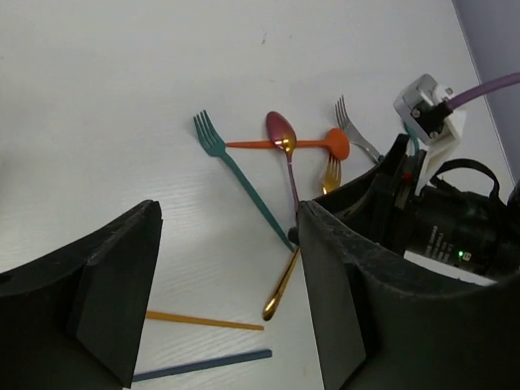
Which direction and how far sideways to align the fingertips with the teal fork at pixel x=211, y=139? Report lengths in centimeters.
2.7 left
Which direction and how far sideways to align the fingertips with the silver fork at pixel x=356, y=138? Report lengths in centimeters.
15.3 right
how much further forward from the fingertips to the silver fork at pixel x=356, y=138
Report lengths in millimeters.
260
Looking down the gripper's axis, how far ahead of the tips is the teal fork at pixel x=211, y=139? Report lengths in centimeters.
19.1
